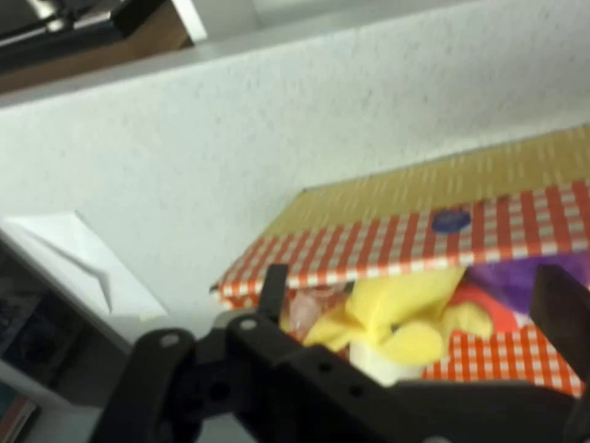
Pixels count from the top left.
The picture puts the yellow toy at pixel (396, 310) at a depth of 23.6 cm.
From where the picture was taken, the spot at (410, 176) is about 26.7 cm away.
The camera sees the spot at (187, 51) at a depth of 29.7 cm.
